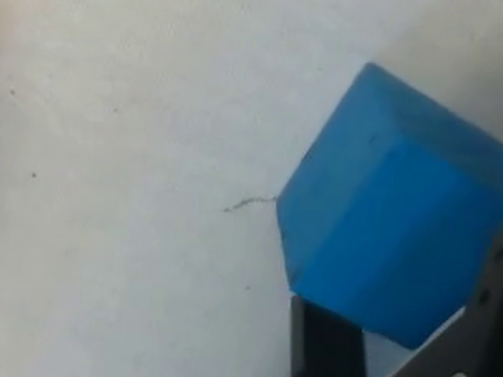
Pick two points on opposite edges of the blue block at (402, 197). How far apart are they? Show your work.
True span ~ 6.5 cm
Endpoints: (333, 311), (454, 115)
Apparent span = sqrt((454 - 333)**2 + (311 - 115)**2) = 230 px
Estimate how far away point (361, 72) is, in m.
0.256
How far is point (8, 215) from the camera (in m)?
0.275
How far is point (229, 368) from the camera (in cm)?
31.3
